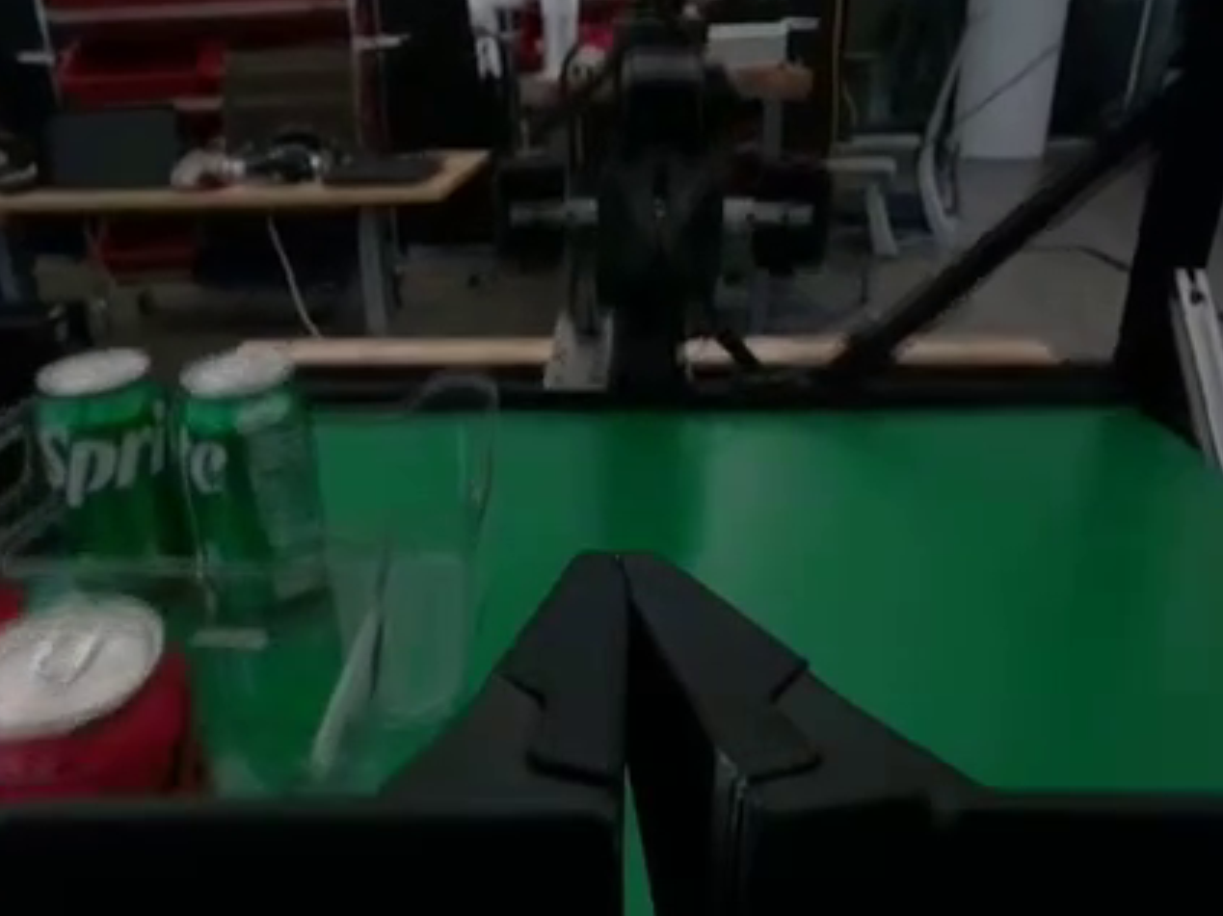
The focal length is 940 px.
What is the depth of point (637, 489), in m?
0.61
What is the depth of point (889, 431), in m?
0.68
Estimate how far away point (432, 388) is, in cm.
76.5
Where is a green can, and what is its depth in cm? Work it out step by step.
Location: (247, 437)
Opposite edges: (184, 489), (316, 471)
Span in the image = √((316 - 184)² + (489 - 471)²) = 133 px
True span ≈ 6.5 cm
Depth = focal length · true span / span in the image = 940 · 6.5 / 133 = 45.9 cm
